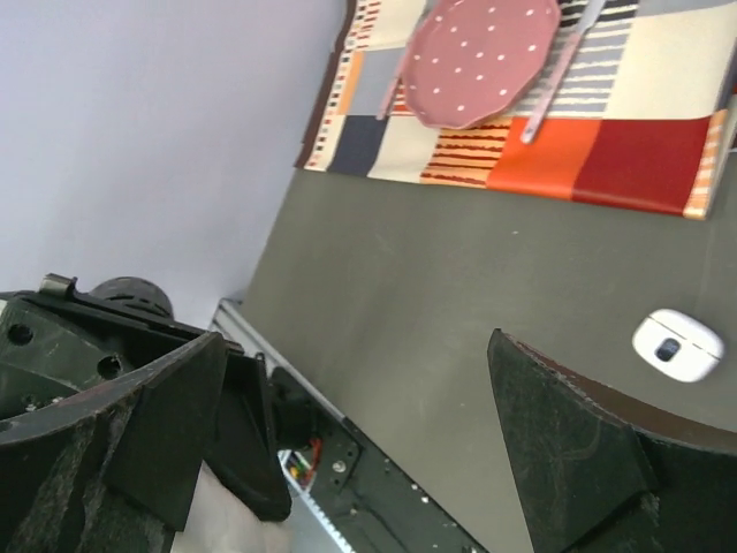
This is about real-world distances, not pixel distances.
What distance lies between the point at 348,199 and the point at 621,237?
357 millimetres

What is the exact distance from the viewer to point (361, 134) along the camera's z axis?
25.24 inches

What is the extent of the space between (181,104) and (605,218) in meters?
0.57

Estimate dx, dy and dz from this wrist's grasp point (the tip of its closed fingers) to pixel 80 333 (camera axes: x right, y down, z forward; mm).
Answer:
(-101, -1, 14)

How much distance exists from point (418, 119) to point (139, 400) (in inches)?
20.31

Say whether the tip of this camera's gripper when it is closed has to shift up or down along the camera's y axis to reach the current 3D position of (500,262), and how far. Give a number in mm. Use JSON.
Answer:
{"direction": "up", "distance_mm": 39}

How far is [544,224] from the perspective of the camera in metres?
0.44

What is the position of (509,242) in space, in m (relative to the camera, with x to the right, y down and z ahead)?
(0.145, -0.039, 0.463)

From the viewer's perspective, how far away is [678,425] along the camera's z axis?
7.8cm

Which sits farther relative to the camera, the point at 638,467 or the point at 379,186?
the point at 379,186

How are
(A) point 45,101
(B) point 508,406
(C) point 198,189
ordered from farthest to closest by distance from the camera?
1. (C) point 198,189
2. (A) point 45,101
3. (B) point 508,406

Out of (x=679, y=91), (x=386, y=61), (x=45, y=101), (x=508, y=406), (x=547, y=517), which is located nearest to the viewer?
(x=547, y=517)

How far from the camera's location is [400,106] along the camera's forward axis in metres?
0.60

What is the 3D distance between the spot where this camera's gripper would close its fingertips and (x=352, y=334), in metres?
0.44

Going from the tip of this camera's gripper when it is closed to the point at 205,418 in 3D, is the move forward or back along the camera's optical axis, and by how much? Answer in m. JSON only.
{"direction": "back", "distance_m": 0.019}

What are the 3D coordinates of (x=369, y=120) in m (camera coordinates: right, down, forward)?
(0.001, -0.225, 0.635)

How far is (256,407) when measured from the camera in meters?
0.19

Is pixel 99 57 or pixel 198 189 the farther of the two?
pixel 198 189

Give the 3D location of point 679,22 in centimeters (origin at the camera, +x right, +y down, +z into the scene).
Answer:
(27.1, -22.4, 38.8)

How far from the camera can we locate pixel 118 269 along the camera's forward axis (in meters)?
0.67

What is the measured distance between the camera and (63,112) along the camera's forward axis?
555mm

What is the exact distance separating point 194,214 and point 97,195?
137 millimetres

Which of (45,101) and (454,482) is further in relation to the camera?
(45,101)

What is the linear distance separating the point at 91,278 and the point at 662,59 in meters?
0.73

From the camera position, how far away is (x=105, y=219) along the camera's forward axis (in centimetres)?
63.1

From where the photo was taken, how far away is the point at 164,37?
1.942 feet

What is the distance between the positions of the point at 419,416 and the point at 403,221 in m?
0.23
